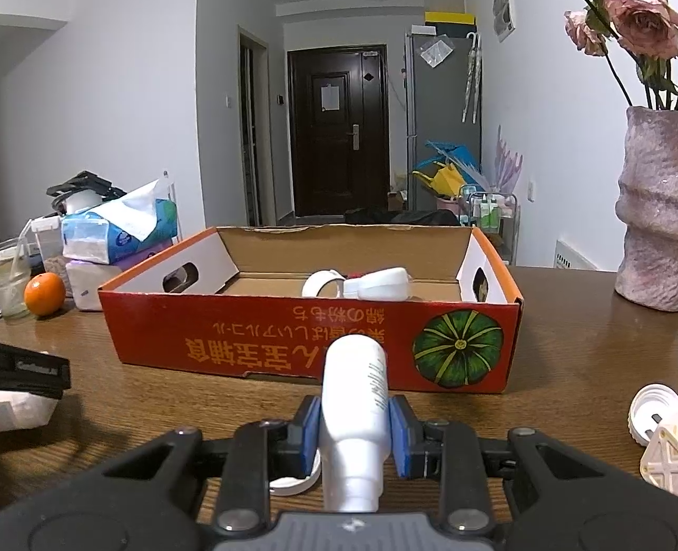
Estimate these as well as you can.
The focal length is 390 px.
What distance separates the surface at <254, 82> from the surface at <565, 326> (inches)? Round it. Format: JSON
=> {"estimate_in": 158}
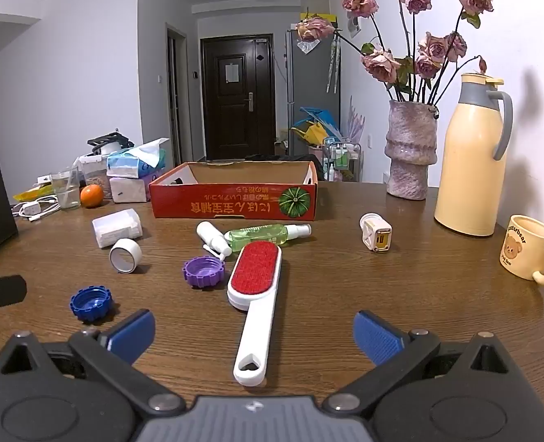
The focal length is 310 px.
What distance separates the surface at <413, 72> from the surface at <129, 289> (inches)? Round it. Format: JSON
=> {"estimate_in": 27}
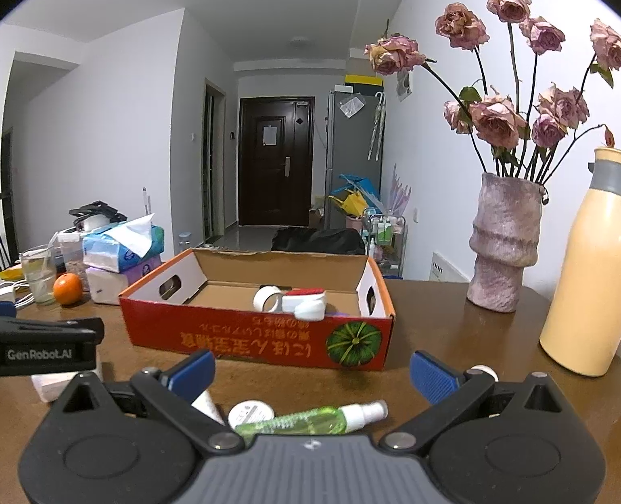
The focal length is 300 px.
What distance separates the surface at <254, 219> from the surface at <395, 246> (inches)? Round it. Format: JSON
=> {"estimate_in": 124}
